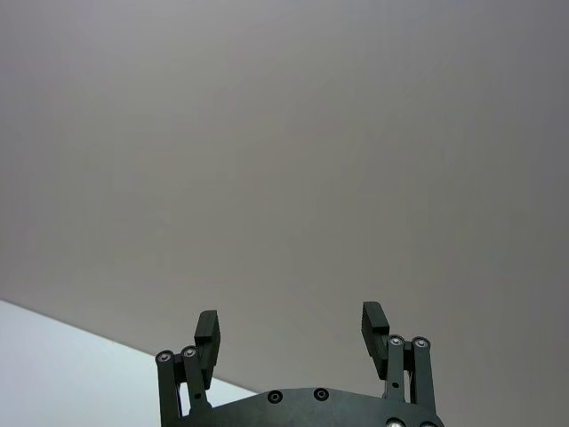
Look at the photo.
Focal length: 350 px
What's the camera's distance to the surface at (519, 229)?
approximately 12 inches
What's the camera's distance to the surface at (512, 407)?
approximately 13 inches
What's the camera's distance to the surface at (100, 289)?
approximately 22 inches
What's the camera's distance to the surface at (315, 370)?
approximately 16 inches
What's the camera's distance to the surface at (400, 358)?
approximately 5 inches
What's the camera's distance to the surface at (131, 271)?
approximately 21 inches
